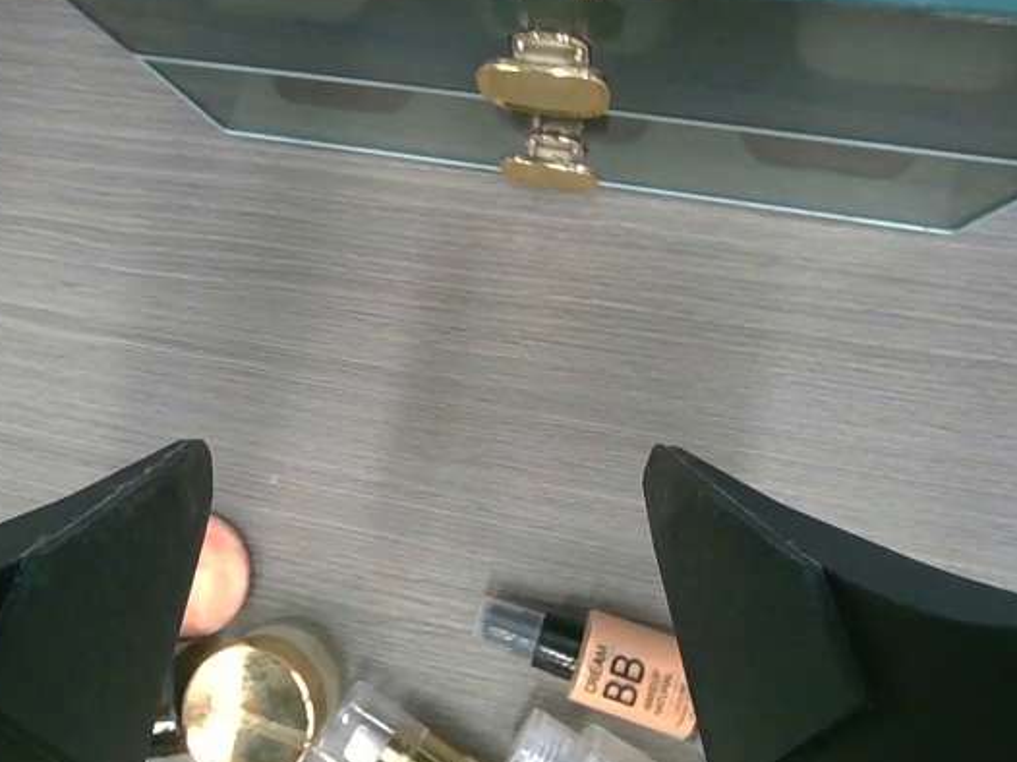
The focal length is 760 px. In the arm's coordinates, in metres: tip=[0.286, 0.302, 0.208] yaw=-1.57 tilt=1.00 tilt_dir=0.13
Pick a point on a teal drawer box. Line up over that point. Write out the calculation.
Teal drawer box: at (818, 62)
Going straight down, the gripper lands at: (520, 463)
Gap right in the image: about 0.092 m
Gap up in the image: about 0.106 m
Image right, in the arm's axes = (cos(yaw), sin(yaw)) = (cos(-1.57), sin(-1.57)) = (0.001, -1.000)
Image up, in the arm's axes = (-sin(yaw), cos(yaw)) = (1.000, 0.001)
Move = gap right * image right + gap up * image up = 0.092 * (0.001, -1.000) + 0.106 * (1.000, 0.001) = (0.106, -0.092) m
Goal = tip + move = (0.286, 0.302) + (0.106, -0.092) = (0.392, 0.210) m
Length of the move = sqrt(0.106^2 + (-0.092)^2) = 0.140 m
Lined up before moving (within 0.02 m)? 0.140 >= 0.02, so no
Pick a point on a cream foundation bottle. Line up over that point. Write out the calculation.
Cream foundation bottle: at (621, 668)
Going straight down, the gripper lands at: (520, 463)
Gap right in the image: about 0.041 m
Gap up in the image: about -0.077 m
Image right, in the arm's axes = (cos(yaw), sin(yaw)) = (cos(-1.57), sin(-1.57)) = (0.001, -1.000)
Image up, in the arm's axes = (-sin(yaw), cos(yaw)) = (1.000, 0.001)
Move = gap right * image right + gap up * image up = 0.041 * (0.001, -1.000) + (-0.077) * (1.000, 0.001) = (-0.077, -0.041) m
Goal = tip + move = (0.286, 0.302) + (-0.077, -0.041) = (0.209, 0.261) m
Length of the move = sqrt((-0.077)^2 + (-0.041)^2) = 0.087 m
Lined up before moving (within 0.02 m)? 0.087 >= 0.02, so no
